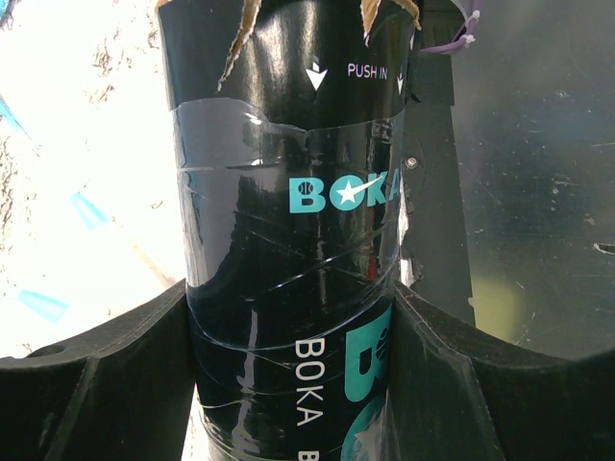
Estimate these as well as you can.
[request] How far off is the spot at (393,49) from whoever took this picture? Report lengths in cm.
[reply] The camera is 8.1 centimeters from the spot at (393,49).
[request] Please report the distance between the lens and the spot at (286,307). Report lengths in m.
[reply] About 0.088 meters from the camera.
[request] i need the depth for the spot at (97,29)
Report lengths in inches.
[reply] 15.6 inches or so.
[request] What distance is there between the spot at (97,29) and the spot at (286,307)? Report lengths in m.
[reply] It comes to 0.446 meters.
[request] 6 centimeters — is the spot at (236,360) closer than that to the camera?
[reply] No.
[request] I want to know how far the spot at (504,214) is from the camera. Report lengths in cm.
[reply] Looks like 35.4 centimeters.
